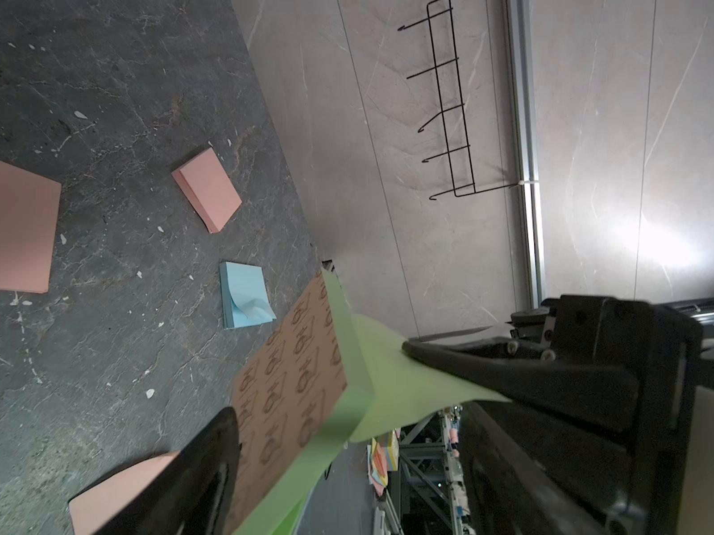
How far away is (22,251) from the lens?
7.35 inches

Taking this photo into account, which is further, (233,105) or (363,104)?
(363,104)

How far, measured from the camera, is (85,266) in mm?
222

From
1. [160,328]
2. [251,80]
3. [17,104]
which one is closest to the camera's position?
[17,104]

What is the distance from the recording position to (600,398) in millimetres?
103

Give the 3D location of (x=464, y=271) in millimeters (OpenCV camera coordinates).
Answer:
(265, 7, 747)

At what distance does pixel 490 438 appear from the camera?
0.257 feet

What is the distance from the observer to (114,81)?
0.269 metres

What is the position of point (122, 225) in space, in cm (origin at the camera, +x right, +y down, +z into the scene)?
(-20.4, -3.5, 25.5)

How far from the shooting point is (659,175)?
59.8cm

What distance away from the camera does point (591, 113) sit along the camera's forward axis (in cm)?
56.5

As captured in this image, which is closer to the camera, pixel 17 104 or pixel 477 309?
pixel 17 104

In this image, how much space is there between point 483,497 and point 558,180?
2.301 feet

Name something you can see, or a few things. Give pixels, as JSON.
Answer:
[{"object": "thin green page", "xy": [390, 384]}]

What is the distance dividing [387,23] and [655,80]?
48.8 cm

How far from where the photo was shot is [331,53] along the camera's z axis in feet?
1.897

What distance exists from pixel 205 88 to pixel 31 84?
0.724ft

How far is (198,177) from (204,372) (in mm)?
205
